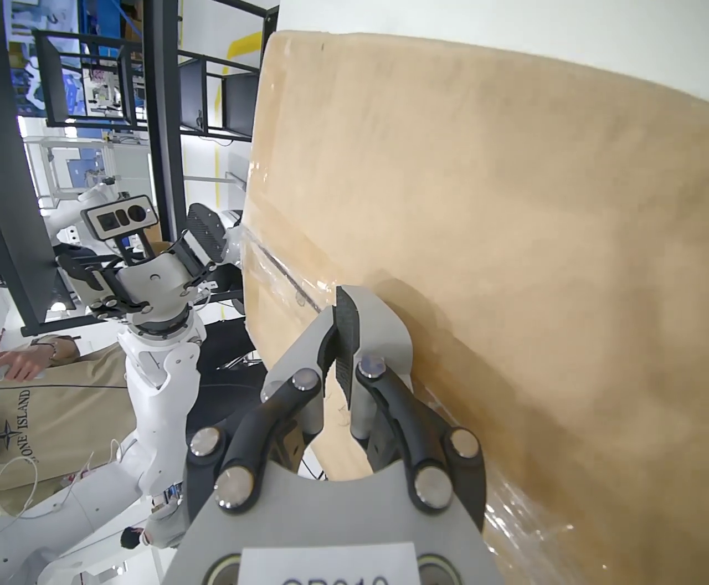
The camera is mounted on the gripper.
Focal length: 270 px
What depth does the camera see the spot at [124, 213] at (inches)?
10.9 inches
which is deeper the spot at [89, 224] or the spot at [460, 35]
the spot at [89, 224]
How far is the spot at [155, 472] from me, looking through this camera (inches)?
17.0 inches
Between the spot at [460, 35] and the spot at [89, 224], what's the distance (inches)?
15.3 inches
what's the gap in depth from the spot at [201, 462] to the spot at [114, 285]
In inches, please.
6.1 inches
